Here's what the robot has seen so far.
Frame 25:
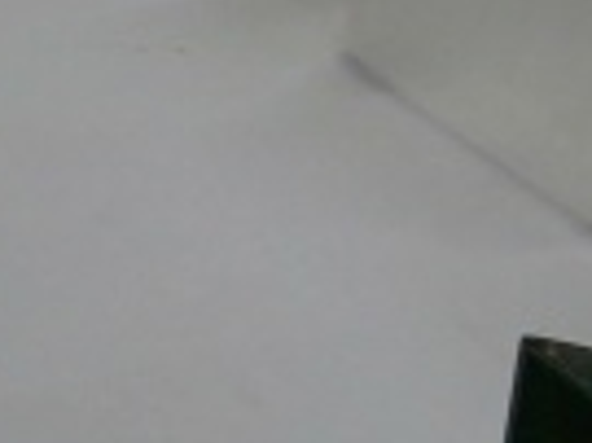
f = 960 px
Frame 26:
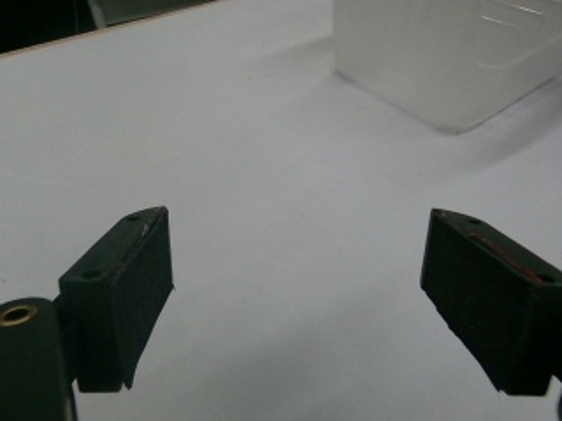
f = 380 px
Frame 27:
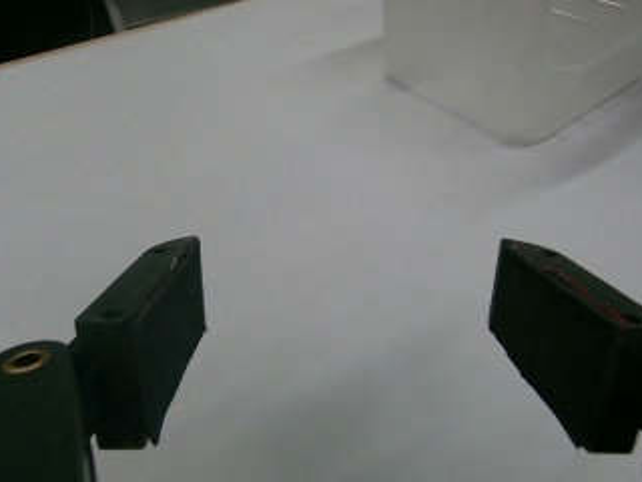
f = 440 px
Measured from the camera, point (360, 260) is 204 millimetres away.
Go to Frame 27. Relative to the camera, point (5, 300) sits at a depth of 195 millimetres.
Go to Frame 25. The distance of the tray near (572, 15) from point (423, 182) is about 59 millimetres.
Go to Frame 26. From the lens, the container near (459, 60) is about 223 millimetres away.
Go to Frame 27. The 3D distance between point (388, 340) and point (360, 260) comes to 43 millimetres.
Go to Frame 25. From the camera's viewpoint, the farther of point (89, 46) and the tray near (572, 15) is point (89, 46).
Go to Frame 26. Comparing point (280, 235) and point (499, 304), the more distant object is point (280, 235).
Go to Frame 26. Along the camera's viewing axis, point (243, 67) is 330 millimetres out.
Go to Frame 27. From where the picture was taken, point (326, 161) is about 256 millimetres away.
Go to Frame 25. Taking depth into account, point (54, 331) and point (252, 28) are 169 millimetres apart.
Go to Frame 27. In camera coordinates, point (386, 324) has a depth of 181 millimetres.
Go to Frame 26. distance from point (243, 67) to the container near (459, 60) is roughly 176 millimetres
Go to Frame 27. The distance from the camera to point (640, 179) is 236 millimetres.
